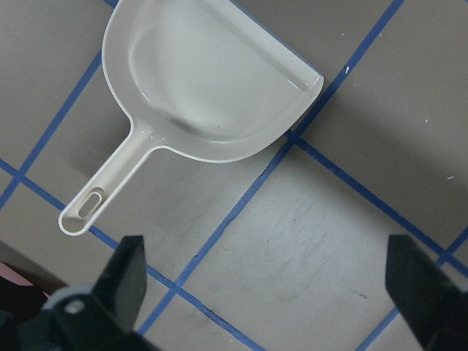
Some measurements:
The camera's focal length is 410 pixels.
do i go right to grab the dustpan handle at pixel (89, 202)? no
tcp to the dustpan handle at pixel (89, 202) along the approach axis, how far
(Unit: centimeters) 23.5 cm
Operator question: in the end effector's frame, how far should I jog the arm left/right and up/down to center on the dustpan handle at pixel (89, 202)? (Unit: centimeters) 16.5 cm to the left; 7.3 cm down
